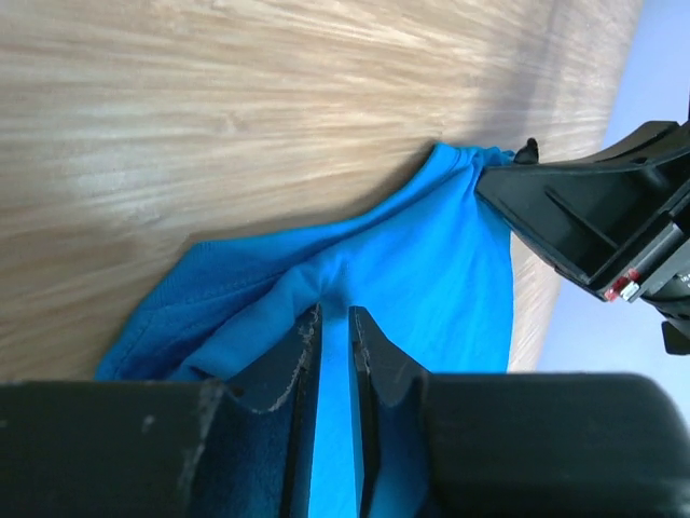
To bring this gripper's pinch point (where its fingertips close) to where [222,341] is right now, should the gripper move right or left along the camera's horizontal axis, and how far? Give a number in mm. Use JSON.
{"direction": "left", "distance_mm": 31}

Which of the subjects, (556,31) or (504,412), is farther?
(556,31)

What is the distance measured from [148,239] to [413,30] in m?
0.13

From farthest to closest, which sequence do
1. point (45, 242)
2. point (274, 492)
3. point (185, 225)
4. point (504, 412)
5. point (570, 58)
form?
point (570, 58) → point (185, 225) → point (45, 242) → point (274, 492) → point (504, 412)

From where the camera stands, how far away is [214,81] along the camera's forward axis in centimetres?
10.5

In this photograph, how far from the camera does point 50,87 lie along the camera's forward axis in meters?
0.08

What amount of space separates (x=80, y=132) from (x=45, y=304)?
37 mm

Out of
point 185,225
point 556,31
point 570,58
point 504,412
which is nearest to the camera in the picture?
point 504,412

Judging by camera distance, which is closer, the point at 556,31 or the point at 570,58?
the point at 556,31

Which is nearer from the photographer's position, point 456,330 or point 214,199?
point 214,199

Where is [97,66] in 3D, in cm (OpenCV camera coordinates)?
(-5.0, -3.9, 8.4)

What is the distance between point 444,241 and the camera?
21.2cm

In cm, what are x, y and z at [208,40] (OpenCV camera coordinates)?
(-3.3, -5.3, 10.0)

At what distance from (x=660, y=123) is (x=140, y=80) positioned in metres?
0.27

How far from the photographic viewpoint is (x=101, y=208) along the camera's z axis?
0.304 feet

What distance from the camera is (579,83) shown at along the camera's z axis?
1.220 feet

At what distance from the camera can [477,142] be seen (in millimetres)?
238

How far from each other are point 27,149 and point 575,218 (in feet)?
0.75

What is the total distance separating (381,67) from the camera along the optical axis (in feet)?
0.50

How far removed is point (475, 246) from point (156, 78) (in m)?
0.19

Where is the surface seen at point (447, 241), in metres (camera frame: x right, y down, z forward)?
(0.052, -0.010, 0.215)

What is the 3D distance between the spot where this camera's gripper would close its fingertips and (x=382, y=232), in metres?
0.04

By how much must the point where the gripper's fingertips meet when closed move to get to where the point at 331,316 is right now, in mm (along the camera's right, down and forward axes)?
(-2, 3, 11)

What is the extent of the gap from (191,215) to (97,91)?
0.04m

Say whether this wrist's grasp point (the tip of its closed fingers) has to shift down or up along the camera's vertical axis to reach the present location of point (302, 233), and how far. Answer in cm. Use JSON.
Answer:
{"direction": "up", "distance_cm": 2.7}

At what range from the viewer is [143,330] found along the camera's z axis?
10.7cm

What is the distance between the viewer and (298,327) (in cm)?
12.1
